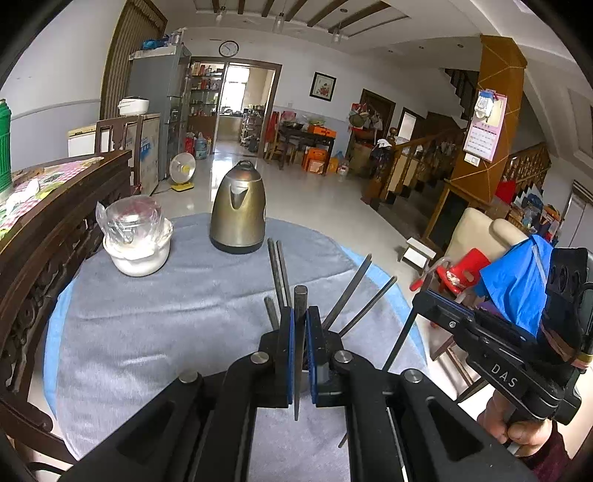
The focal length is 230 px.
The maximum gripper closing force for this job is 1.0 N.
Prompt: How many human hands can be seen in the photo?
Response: There is one hand visible.

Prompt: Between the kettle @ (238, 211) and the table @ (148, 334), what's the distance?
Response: Approx. 0.35 metres

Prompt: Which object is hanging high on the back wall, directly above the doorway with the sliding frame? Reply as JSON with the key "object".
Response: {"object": "clock"}

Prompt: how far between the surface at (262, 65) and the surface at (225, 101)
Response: Approx. 1.09 metres

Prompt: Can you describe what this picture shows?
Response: A wide-angle view of a home interior, with a black gripper reaching over a cloth-covered round table that holds a metallic vessel and a bowl, and a staircase and furniture behind.

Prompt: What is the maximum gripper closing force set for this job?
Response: 1.0 N

